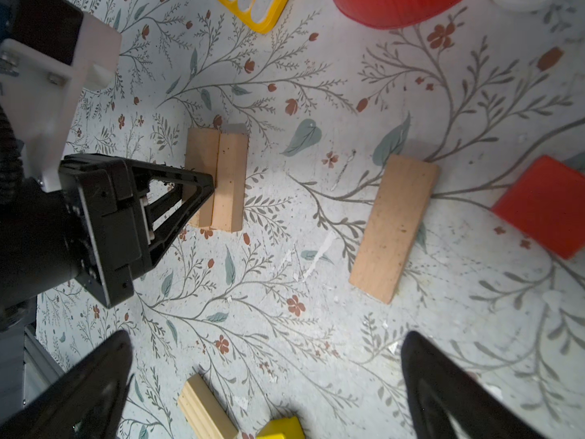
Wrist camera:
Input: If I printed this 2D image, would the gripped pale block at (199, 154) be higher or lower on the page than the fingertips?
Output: The gripped pale block at (199, 154) is higher in the 2D image.
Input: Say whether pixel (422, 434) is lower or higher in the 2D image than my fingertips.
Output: In the 2D image, pixel (422, 434) appears lower than the fingertips.
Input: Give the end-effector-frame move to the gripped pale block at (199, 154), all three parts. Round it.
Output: Shift 2 inches to the left, 0 inches up and 6 inches forward.
